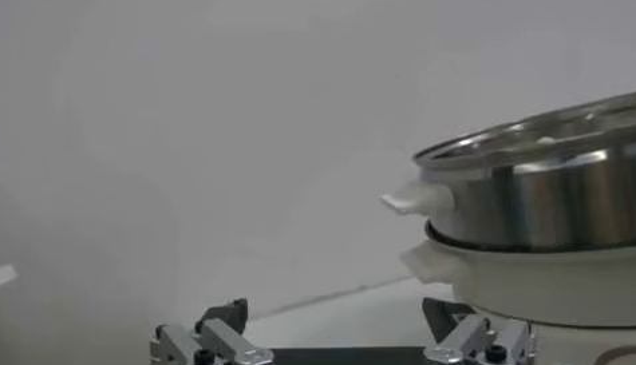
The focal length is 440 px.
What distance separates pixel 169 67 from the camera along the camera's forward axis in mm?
674

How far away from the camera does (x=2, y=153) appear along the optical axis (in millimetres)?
675

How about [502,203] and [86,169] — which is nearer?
[502,203]

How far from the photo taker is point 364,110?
0.697 meters

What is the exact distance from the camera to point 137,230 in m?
0.703

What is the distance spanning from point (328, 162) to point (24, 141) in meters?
0.473

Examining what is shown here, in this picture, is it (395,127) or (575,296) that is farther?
(395,127)

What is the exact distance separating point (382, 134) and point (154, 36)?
0.377 meters

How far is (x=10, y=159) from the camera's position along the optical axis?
26.65 inches

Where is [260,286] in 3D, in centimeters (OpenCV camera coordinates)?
(-9.6, 17.4, 72.5)

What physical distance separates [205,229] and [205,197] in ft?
0.173

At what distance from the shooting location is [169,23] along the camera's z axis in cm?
66.6

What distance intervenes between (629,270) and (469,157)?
12.0 cm

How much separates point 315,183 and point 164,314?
336 mm

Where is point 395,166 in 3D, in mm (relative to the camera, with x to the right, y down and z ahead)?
(124, -25, 710)

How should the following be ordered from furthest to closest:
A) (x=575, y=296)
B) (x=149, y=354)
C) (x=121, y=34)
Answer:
(x=149, y=354) → (x=121, y=34) → (x=575, y=296)

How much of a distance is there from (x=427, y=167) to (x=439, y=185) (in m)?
0.021

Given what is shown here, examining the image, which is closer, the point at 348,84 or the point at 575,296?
the point at 575,296

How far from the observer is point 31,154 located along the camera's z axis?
678 mm

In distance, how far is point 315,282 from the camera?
72.9 centimetres

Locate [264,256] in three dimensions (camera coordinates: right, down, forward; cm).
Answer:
(-8.8, 12.1, 71.9)

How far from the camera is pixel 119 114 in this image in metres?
0.678

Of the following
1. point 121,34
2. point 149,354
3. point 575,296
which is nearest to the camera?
point 575,296
